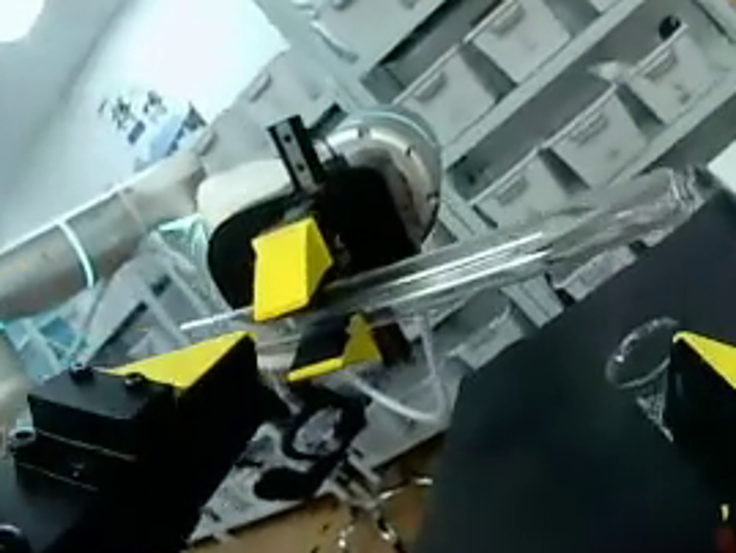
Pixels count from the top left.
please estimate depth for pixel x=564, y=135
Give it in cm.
166 centimetres
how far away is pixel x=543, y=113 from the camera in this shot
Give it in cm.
203 centimetres
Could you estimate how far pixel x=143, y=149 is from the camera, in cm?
290 centimetres
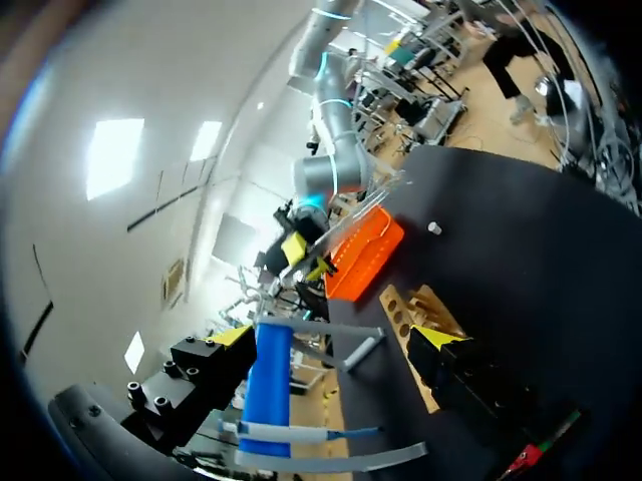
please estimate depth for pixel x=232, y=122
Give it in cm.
292 centimetres
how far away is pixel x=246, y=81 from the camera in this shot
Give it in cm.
237 centimetres
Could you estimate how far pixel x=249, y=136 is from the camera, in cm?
402 centimetres
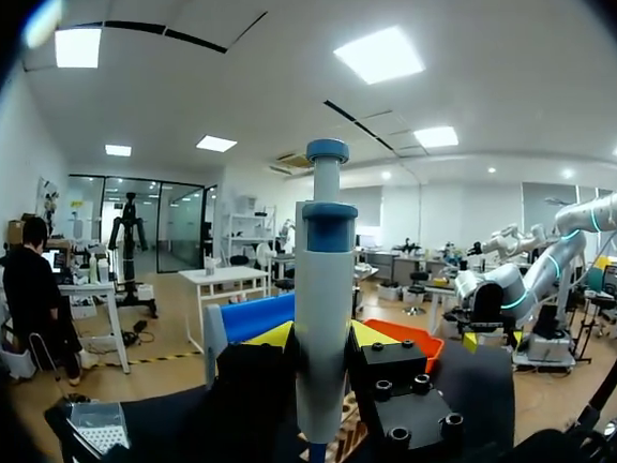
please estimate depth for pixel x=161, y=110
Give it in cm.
221 centimetres
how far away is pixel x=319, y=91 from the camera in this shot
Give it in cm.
209 centimetres
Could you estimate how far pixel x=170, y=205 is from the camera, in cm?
504 centimetres
